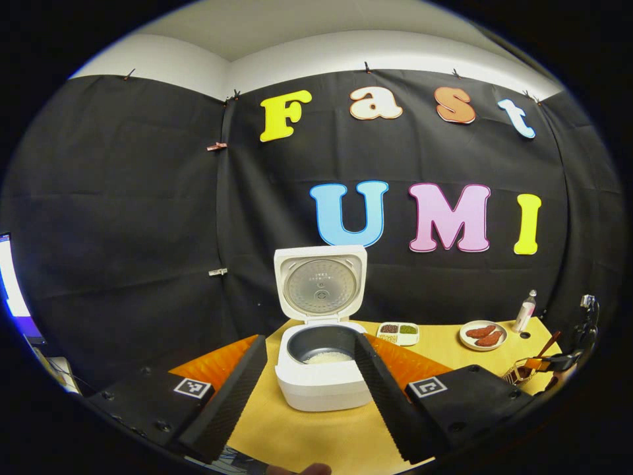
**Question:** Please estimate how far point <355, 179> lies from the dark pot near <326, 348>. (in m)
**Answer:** 0.703

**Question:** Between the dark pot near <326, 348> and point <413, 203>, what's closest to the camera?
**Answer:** dark pot near <326, 348>

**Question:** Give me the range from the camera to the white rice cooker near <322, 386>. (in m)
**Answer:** 0.283

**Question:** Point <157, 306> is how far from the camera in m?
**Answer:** 0.636

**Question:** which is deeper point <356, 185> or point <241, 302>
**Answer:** point <241, 302>

